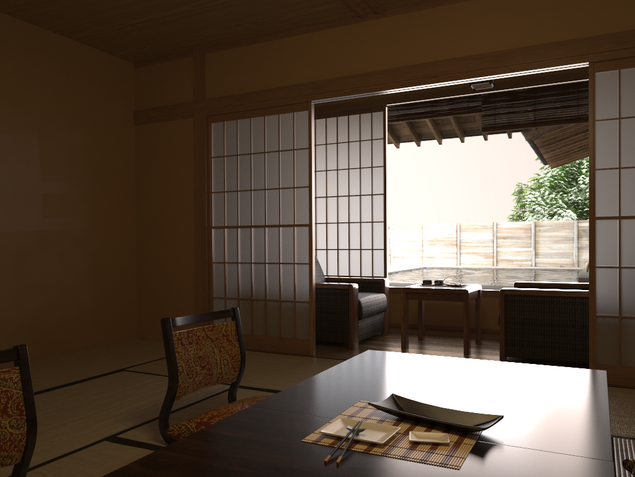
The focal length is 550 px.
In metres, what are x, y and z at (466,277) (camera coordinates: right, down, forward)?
(2.16, 0.41, 8.01)

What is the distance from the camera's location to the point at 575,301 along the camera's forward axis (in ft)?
12.1

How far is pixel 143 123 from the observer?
4.93 m

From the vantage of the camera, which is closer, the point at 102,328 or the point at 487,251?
the point at 102,328

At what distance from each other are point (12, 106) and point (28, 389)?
296 centimetres

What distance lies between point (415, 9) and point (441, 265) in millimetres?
8262

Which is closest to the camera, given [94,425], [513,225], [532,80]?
[94,425]

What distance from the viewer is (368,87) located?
3957 millimetres

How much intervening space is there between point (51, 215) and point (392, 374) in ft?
10.6

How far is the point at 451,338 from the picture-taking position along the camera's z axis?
4.91 metres

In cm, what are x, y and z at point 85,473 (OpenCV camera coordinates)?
(-87, 84, 207)

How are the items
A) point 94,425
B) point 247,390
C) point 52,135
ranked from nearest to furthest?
point 94,425
point 247,390
point 52,135

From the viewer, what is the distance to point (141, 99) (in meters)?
4.95

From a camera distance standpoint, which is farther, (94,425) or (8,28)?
(8,28)

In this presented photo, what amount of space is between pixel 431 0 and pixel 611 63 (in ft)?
4.01

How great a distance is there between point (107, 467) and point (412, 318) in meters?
3.88

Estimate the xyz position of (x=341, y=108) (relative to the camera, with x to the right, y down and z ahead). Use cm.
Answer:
(26, -151, 588)

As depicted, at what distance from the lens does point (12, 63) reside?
395 centimetres

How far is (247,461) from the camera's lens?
1.27 m

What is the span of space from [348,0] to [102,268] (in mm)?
2900

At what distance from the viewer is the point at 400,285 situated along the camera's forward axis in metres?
6.28

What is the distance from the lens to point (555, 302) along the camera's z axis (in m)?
3.74

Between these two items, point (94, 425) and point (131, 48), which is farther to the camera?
point (131, 48)
